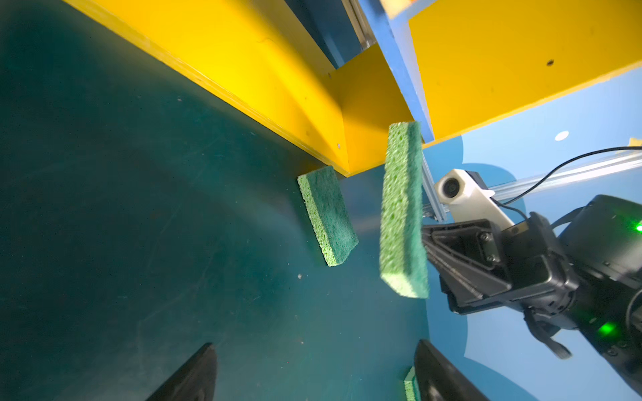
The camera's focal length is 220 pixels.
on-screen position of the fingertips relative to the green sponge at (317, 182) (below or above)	below
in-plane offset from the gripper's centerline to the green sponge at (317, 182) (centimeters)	right 0.5 / up 0.6
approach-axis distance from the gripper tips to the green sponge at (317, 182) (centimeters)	19.8
